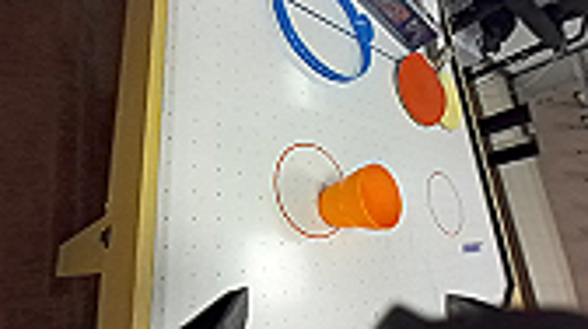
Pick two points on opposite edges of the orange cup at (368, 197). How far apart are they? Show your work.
Real size ≈ 10.1 cm
Edge pixels: (320, 197), (400, 197)
Size in pixels = 400 - 320 = 80 px
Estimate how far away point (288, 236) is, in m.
0.369
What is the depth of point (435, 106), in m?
0.684
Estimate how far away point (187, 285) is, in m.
0.284
